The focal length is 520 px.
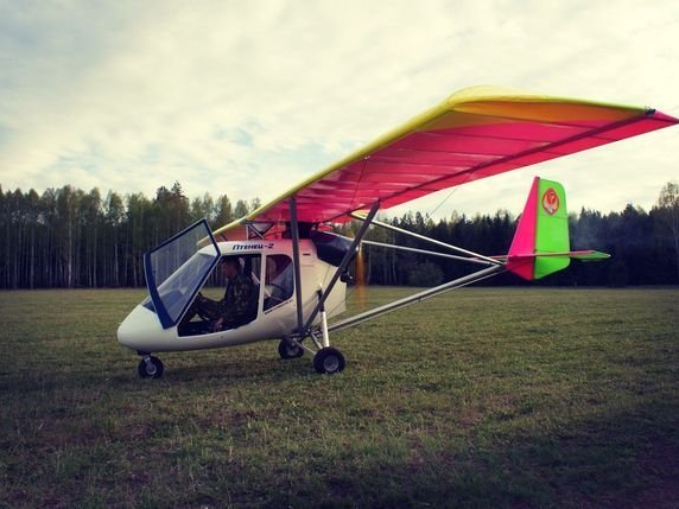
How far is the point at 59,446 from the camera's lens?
4.90m

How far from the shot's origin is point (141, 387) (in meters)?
7.50

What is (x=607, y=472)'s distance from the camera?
4.01 meters

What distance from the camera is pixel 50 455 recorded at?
4.63 meters

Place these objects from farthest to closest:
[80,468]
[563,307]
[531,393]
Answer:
[563,307]
[531,393]
[80,468]

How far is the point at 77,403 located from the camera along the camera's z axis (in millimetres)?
6605

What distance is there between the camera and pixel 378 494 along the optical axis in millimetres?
3667

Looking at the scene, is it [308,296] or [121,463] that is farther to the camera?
[308,296]

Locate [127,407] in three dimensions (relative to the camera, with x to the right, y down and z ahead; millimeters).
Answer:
(-2579, 1864, 6319)

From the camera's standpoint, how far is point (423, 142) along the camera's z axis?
5.14m

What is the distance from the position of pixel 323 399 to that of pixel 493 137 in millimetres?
3656

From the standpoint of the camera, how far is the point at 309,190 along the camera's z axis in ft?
24.7

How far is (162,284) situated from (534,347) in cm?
728

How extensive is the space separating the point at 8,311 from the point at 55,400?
63.4 ft

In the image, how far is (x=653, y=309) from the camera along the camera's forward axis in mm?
18614

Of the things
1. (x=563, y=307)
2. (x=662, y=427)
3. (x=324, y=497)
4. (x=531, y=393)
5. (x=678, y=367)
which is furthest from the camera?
(x=563, y=307)

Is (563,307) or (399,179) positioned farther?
(563,307)

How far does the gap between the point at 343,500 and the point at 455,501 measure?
0.76 metres

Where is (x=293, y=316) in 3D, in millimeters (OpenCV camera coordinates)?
(-764, 1032, 8674)

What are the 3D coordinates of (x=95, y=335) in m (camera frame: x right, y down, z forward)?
(-6.66, 2.20, 14.17)

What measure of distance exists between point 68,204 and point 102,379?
64.3 metres

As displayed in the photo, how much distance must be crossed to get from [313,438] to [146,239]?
66.5m

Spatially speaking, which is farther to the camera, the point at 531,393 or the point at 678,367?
the point at 678,367
